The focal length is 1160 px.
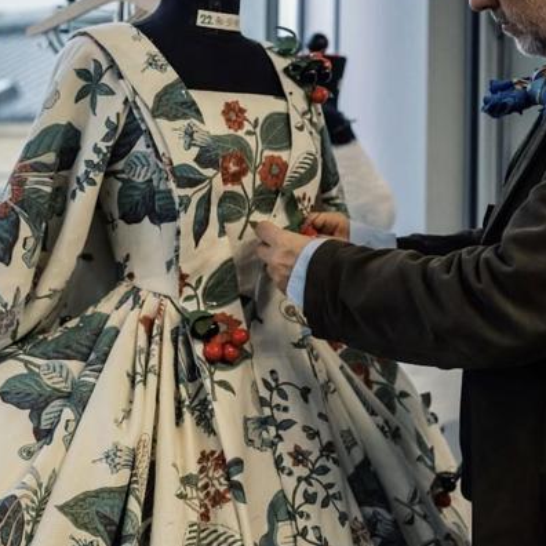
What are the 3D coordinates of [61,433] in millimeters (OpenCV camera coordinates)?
(-200, 151, 1107)

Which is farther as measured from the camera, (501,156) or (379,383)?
(501,156)

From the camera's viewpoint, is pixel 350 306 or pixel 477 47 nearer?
pixel 350 306

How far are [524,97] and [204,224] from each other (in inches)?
14.3

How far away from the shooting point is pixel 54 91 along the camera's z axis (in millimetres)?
1237

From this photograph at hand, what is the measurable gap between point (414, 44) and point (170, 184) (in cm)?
153

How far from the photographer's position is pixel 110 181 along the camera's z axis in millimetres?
1249

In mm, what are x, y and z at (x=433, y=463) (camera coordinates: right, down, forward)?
(184, 219, 1342)

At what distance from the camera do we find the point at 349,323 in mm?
1089

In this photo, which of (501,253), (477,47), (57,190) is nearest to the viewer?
(501,253)

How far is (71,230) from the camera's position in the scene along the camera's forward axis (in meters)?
1.21

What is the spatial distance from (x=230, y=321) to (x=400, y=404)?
0.27 m

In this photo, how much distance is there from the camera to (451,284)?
41.0 inches

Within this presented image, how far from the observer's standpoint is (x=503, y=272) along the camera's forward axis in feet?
3.32

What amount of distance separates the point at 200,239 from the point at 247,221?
75 millimetres

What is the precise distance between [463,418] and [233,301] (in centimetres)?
27

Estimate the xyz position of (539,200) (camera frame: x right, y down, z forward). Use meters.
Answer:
(0.23, -0.06, 1.02)

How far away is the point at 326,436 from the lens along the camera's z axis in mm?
1231

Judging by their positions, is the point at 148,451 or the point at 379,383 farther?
the point at 379,383

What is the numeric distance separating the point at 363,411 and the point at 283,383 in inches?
4.0

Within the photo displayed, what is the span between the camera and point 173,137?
1.20 meters

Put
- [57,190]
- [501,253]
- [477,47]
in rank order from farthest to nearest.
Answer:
[477,47] > [57,190] > [501,253]

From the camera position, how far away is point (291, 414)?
48.0 inches
